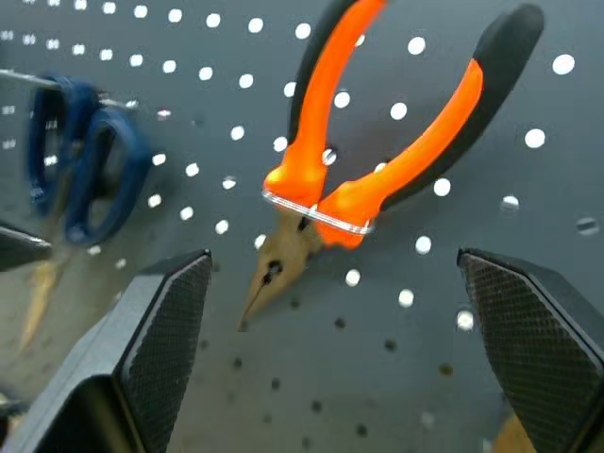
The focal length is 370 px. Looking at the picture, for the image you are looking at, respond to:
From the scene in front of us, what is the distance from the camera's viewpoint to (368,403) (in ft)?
0.51

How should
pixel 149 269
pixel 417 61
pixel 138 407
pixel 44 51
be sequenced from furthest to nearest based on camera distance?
1. pixel 44 51
2. pixel 417 61
3. pixel 149 269
4. pixel 138 407

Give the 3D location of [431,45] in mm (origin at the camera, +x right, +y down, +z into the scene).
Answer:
(51, -68, 141)

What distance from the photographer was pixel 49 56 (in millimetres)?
228

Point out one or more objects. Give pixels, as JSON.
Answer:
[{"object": "pliers", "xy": [373, 180]}]

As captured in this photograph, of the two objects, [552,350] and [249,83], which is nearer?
[552,350]

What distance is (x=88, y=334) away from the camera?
64mm

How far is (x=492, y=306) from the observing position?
89mm

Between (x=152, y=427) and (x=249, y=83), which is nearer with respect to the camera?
(x=152, y=427)

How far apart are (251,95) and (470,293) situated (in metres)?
0.13

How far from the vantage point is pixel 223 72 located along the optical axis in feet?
0.58

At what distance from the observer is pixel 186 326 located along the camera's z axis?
8.3cm

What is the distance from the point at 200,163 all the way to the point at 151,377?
0.13 meters

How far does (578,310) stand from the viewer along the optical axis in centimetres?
6.7

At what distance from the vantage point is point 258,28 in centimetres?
16.7

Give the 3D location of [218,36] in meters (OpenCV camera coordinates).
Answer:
(-0.038, -0.089, 0.176)

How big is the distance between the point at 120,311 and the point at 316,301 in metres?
0.10

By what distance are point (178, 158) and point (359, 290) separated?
111 mm
